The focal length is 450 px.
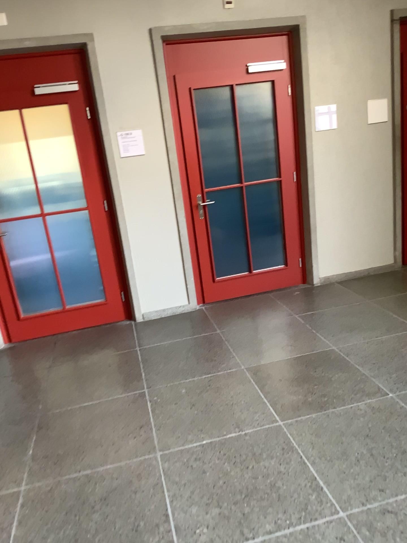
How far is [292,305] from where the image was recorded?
13.7ft

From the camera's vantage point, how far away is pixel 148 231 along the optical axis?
161 inches

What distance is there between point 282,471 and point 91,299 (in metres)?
2.59

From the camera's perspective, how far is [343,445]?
2270 mm

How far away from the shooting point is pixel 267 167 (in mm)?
4305

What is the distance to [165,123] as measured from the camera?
3.93 meters

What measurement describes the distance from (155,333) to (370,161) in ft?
8.78

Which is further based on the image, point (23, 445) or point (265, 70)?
point (265, 70)

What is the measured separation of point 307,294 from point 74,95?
276 centimetres

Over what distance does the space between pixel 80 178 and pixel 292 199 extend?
2.00 meters

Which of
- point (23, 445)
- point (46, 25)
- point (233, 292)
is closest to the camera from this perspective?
point (23, 445)

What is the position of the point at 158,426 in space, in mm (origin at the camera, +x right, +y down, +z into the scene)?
(-262, 902, 2605)

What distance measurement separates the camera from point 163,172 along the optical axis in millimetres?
4004

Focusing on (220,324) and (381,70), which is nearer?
(220,324)

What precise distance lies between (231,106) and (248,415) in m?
2.73

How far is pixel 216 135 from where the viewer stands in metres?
4.11

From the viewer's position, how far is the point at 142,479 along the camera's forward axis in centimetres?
221

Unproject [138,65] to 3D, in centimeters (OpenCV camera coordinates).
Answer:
(-55, -169, 374)

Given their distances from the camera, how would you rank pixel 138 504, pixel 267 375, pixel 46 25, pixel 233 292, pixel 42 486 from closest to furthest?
pixel 138 504 < pixel 42 486 < pixel 267 375 < pixel 46 25 < pixel 233 292

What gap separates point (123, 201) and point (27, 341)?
1.53 meters

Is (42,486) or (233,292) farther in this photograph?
(233,292)

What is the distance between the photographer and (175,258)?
422 cm

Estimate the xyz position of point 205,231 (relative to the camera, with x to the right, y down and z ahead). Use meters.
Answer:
(0.01, -0.37, 4.28)
